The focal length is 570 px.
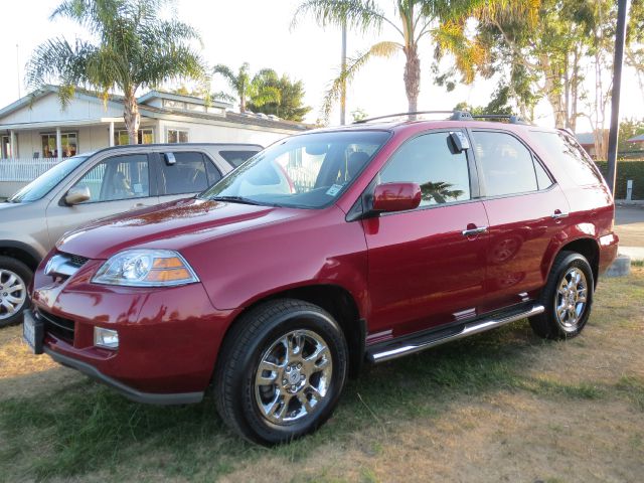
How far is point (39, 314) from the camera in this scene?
3.31 meters

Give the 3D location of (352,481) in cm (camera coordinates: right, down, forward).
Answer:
(15, 117, 276)

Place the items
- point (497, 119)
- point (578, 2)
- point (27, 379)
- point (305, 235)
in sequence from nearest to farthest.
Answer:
point (305, 235) < point (27, 379) < point (497, 119) < point (578, 2)

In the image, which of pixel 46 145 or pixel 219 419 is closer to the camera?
pixel 219 419

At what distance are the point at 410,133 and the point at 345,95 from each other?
11.0m

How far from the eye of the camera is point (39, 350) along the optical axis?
3166 millimetres

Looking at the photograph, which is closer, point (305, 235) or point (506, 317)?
point (305, 235)

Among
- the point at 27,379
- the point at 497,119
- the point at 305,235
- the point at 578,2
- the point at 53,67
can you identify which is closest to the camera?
the point at 305,235

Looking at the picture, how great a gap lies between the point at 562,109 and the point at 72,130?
86.2 feet

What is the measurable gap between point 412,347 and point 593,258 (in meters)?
2.52

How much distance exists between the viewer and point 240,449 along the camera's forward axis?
306 cm

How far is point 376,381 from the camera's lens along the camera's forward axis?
3986 mm

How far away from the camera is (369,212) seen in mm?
3367

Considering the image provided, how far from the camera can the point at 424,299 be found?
143 inches

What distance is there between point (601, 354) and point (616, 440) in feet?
5.07

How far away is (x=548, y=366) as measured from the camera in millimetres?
4301

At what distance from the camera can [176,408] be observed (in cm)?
357

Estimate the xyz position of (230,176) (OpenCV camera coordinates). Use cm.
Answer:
(-71, -51, 446)

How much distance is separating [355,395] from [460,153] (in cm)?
185

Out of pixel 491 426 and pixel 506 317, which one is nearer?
pixel 491 426

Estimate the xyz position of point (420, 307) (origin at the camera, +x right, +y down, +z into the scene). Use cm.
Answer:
(63, 42, 365)

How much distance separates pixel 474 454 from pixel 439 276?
3.68 ft

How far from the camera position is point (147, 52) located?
1688cm
